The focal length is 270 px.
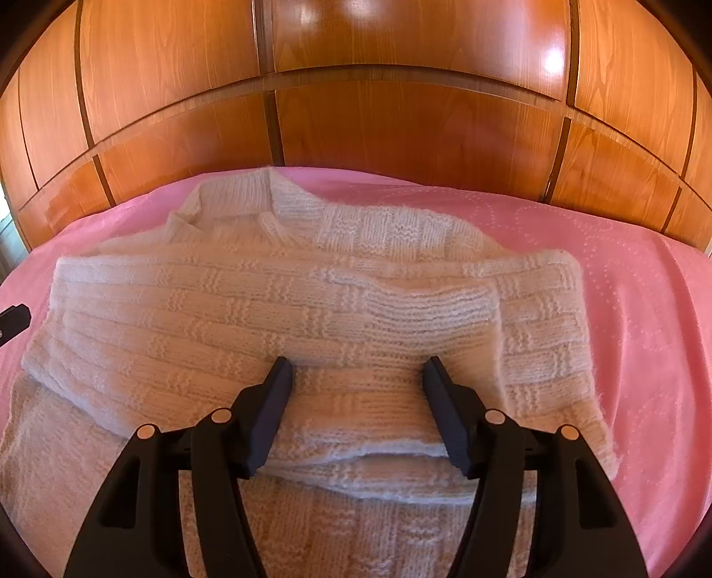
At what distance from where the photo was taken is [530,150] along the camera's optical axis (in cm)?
25.2

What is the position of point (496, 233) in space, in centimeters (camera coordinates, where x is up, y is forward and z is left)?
(6.2, 23.4, -13.4)

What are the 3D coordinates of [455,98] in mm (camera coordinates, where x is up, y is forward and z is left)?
(221, 229, -108)

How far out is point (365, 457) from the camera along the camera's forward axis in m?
0.10

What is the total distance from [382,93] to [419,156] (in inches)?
3.59

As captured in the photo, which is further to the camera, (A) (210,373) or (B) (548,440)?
(A) (210,373)

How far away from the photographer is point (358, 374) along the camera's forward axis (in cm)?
12.1

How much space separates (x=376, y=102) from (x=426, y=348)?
0.907 feet

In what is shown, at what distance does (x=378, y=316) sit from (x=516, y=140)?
29.3 centimetres

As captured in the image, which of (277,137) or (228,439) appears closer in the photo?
(228,439)

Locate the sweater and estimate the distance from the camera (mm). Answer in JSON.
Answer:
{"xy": [276, 311], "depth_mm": 139}

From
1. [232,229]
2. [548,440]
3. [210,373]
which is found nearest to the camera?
[548,440]

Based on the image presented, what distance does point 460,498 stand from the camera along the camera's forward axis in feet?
0.27

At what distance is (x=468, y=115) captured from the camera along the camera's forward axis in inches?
9.51

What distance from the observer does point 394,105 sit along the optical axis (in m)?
0.25

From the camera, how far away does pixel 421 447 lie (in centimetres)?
9.4

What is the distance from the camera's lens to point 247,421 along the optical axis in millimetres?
76

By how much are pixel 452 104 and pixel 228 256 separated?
27.8cm
